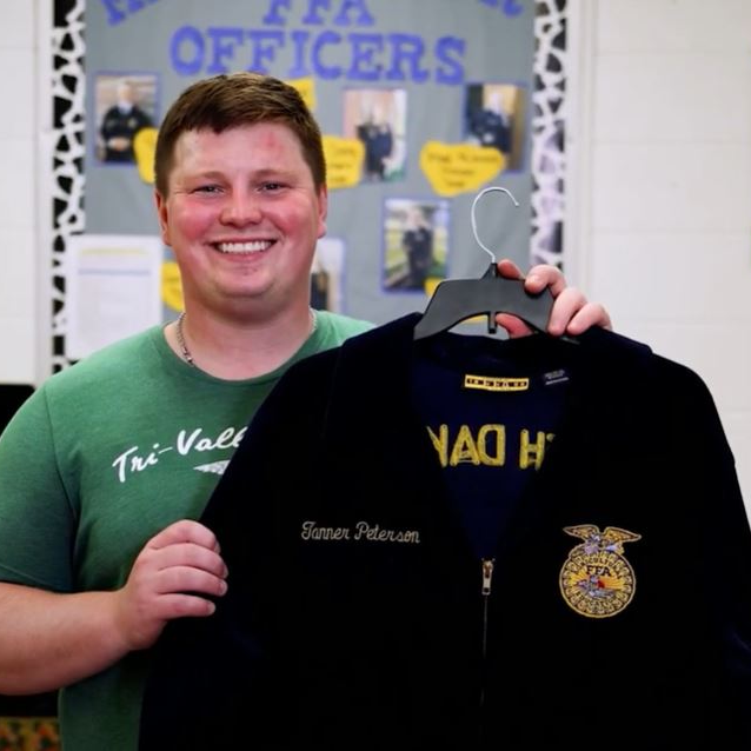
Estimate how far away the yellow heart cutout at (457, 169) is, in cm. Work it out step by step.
Opposite edges: (418, 160), (506, 166)
Actual size ≈ 20.2 cm
Size in the image = √((506 − 418)² + (166 − 160)²) = 88 px
Focal length ≈ 1240 px
Depth = focal length × actual size / size in the image = 1240 × 20.2 / 88 = 284.6 cm
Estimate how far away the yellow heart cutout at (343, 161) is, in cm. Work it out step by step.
Opposite edges: (341, 136), (341, 188)
Actual size ≈ 12.0 cm
Size in the image = 188 − 136 = 52 px
Depth = focal length × actual size / size in the image = 1240 × 12.0 / 52 = 286.2 cm
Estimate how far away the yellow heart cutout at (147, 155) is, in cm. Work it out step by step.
Opposite edges: (149, 127), (146, 183)
Actual size ≈ 13.0 cm
Size in the image = √((149 − 146)² + (183 − 127)²) = 56 px
Depth = focal length × actual size / size in the image = 1240 × 13.0 / 56 = 287.9 cm
